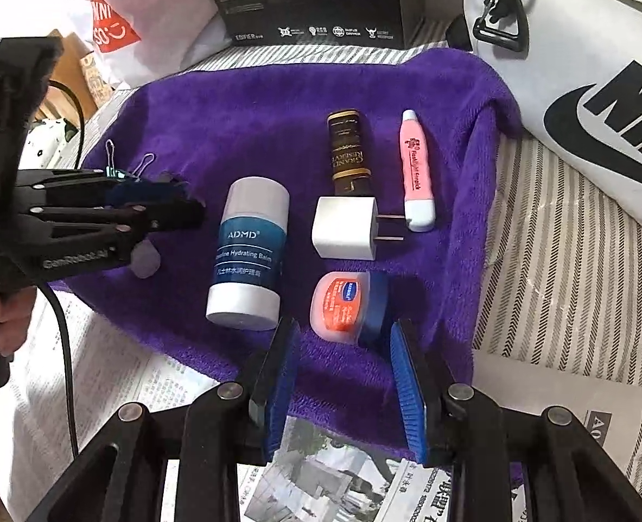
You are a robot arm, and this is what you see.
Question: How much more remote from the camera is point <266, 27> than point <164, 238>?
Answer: 3 inches

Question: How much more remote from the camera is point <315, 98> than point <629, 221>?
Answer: 3 inches

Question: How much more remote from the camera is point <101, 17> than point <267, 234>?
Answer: 3 inches

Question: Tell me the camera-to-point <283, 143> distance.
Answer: 9 inches

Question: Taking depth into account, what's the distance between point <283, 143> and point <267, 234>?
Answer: 4 inches

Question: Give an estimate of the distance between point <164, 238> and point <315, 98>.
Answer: 6 inches

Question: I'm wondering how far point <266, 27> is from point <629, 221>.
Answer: 15 inches

